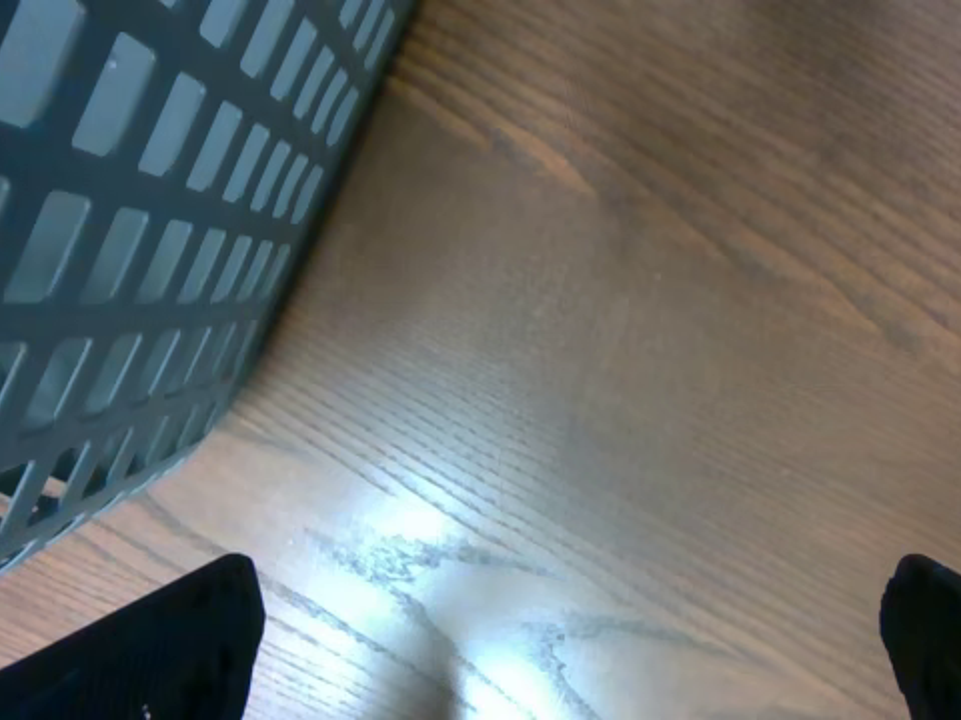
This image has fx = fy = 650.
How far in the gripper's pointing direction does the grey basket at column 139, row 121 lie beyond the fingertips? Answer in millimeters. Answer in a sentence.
In the pointing direction, the distance still to close between the jaws and the grey basket is 87 millimeters.

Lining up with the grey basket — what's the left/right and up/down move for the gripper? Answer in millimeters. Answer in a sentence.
The sideways and vertical offset from the gripper's axis to the grey basket is 99 millimeters left and 57 millimeters up.

